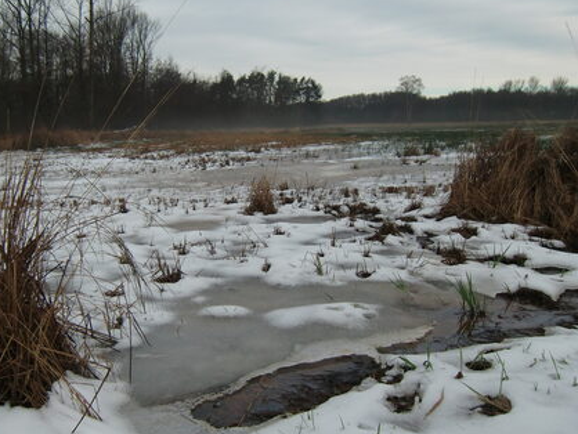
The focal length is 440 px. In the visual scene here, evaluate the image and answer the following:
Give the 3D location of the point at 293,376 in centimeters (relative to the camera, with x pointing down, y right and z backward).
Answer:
(75, 2, -205)

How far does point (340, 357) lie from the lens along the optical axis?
2236 mm

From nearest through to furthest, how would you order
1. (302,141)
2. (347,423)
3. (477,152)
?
(347,423) < (477,152) < (302,141)

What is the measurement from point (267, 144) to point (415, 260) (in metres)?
16.6

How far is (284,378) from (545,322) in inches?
62.3

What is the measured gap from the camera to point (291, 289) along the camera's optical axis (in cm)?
309

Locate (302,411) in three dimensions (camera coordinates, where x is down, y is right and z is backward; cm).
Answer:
(79, 5, -178)

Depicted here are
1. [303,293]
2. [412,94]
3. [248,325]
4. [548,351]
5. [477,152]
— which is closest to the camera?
[548,351]

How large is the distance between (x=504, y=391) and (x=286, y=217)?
3788mm

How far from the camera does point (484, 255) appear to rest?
3820mm

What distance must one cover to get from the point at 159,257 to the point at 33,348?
5.55ft

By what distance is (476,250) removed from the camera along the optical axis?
13.0 feet

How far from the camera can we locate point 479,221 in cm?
489

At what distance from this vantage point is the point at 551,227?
14.4 feet

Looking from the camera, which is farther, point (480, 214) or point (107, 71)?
point (107, 71)

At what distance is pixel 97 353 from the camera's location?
6.91ft

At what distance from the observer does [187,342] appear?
7.61 feet

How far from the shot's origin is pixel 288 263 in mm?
3544

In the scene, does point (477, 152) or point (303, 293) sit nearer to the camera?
point (303, 293)

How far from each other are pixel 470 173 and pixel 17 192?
15.8ft

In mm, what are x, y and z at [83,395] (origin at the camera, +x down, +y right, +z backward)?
(737, -844, -1700)

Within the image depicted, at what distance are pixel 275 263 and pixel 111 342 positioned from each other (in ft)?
5.28

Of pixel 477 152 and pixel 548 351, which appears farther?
pixel 477 152
